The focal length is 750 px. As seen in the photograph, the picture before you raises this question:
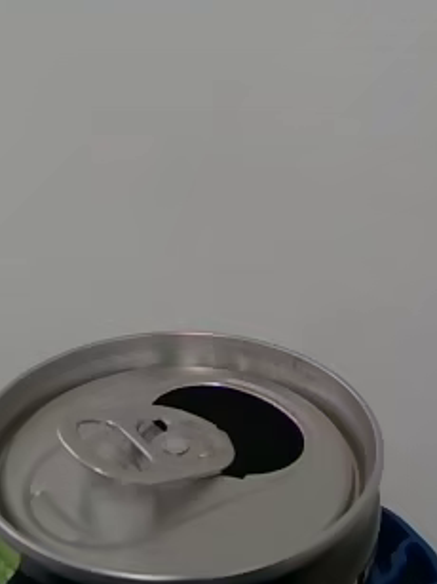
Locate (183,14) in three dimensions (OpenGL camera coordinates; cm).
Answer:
(-0.9, 7.4, -19.5)

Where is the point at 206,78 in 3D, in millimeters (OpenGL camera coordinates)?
(-3, 57, -198)

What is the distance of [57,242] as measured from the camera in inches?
9.80

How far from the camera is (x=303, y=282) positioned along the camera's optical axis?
205 millimetres

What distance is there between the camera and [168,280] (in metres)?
0.229

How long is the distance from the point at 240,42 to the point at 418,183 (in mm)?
58

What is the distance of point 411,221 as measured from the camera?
183mm

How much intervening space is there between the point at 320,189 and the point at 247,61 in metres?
0.038

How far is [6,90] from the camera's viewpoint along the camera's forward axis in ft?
0.779

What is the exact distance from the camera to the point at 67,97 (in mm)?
226

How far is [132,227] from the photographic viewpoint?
0.754 feet

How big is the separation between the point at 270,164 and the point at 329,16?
1.59 inches

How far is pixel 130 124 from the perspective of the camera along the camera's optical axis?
0.216m

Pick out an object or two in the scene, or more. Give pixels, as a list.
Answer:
- can (175, 503)
